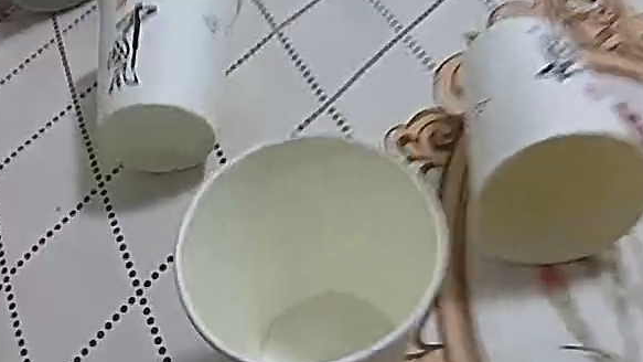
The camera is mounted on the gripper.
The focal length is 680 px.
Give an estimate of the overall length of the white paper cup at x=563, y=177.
10.1 cm.

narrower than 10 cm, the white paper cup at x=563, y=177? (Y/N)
Y.

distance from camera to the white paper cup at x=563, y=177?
24.2 cm.

